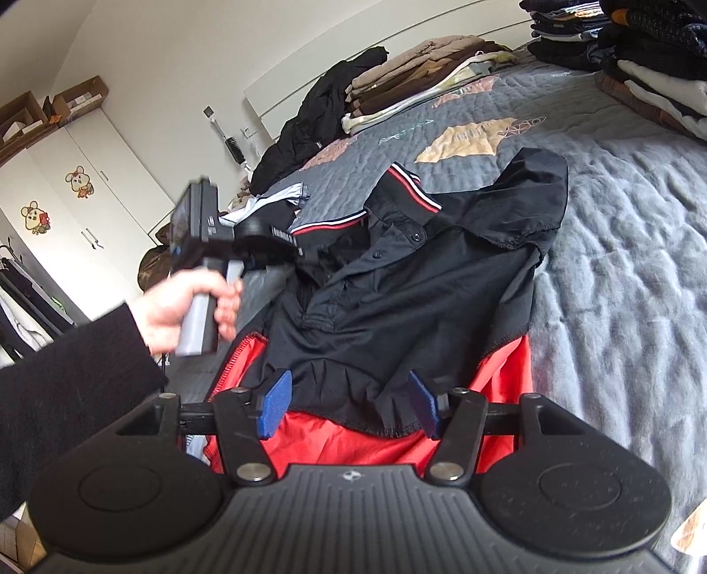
The point at <142, 176> is how far from the camera? Use cm. Roughly is fine. Digits only. Answer: 205
The point at <241, 159> is how far from the camera? Use cm. Roughly is fine. Digits only. Answer: 187
The point at <101, 269> is how far from the camera? Use cm. Roughly is fine. Digits only. Answer: 167
The point at <172, 373> is how far from the camera? Use cm. Roughly is fine. Digits only. Answer: 52
The point at <602, 251> is how far from the camera? Use cm. Roughly is fine. Digits only. Answer: 22
The point at <380, 460> is how far from the camera? Use cm. Roughly is fine. Digits only. Answer: 21
